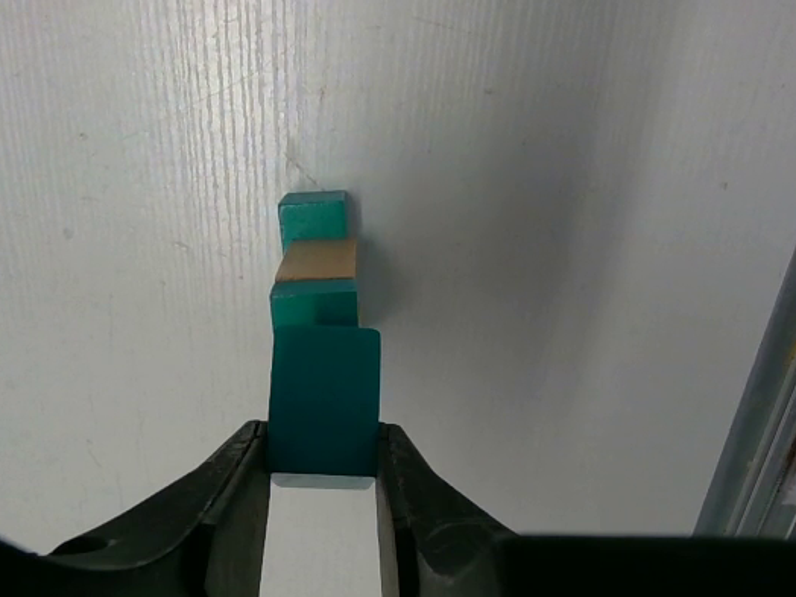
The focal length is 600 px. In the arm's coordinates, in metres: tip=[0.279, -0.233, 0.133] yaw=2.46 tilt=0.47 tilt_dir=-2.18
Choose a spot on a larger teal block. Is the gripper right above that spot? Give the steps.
Larger teal block: at (324, 398)
Spot straight below the gripper: (324, 437)
Gap right in the image ~ 0.000 m
Gap up in the image ~ 0.011 m
Image right, in the arm's axes = (cos(yaw), sin(yaw)) = (cos(2.46), sin(2.46)) = (-0.777, 0.630)
Image up, in the arm's axes = (-sin(yaw), cos(yaw)) = (-0.630, -0.777)
Move = gap right * image right + gap up * image up = 0.000 * (-0.777, 0.630) + 0.011 * (-0.630, -0.777) = (-0.007, -0.009) m
Goal = tip + move = (0.279, -0.233) + (-0.007, -0.009) = (0.272, -0.242) m
Length of the move = sqrt((-0.007)**2 + (-0.009)**2) = 0.011 m
Lined up (within 0.02 m)? 0.011 < 0.02, so yes
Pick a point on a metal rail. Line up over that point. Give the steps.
Metal rail: at (783, 380)
Spot straight below the gripper: (324, 437)
Gap right in the image ~ 0.202 m
Gap up in the image ~ -0.040 m, after correcting for the viewing angle (in raw pixels, the point is above the landing spot)
Image right, in the arm's axes = (cos(yaw), sin(yaw)) = (cos(2.46), sin(2.46)) = (-0.777, 0.630)
Image up, in the arm's axes = (-sin(yaw), cos(yaw)) = (-0.630, -0.777)
Move = gap right * image right + gap up * image up = 0.202 * (-0.777, 0.630) + (-0.040) * (-0.630, -0.777) = (-0.132, 0.158) m
Goal = tip + move = (0.279, -0.233) + (-0.132, 0.158) = (0.147, -0.075) m
Length of the move = sqrt((-0.132)**2 + 0.158**2) = 0.206 m
Lined up before the move (within 0.02 m)? 0.206 >= 0.02, so no
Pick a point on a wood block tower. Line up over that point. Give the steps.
Wood block tower: at (318, 281)
Spot straight below the gripper: (324, 437)
Gap right in the image ~ -0.005 m
Gap up in the image ~ 0.027 m
Image right, in the arm's axes = (cos(yaw), sin(yaw)) = (cos(2.46), sin(2.46)) = (-0.777, 0.630)
Image up, in the arm's axes = (-sin(yaw), cos(yaw)) = (-0.630, -0.777)
Move = gap right * image right + gap up * image up = -0.005 * (-0.777, 0.630) + 0.027 * (-0.630, -0.777) = (-0.013, -0.024) m
Goal = tip + move = (0.279, -0.233) + (-0.013, -0.024) = (0.266, -0.257) m
Length of the move = sqrt((-0.013)**2 + (-0.024)**2) = 0.027 m
Lined up before the move (within 0.02 m)? 0.027 >= 0.02, so no
